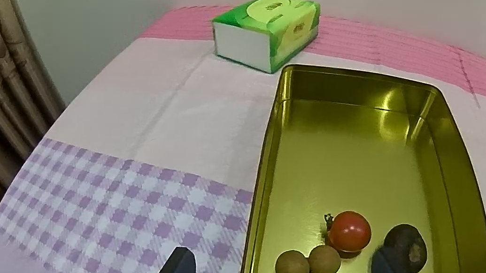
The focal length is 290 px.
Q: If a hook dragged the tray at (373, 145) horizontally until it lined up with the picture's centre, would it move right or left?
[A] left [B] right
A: A
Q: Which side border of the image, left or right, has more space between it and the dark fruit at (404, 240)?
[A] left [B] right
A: A
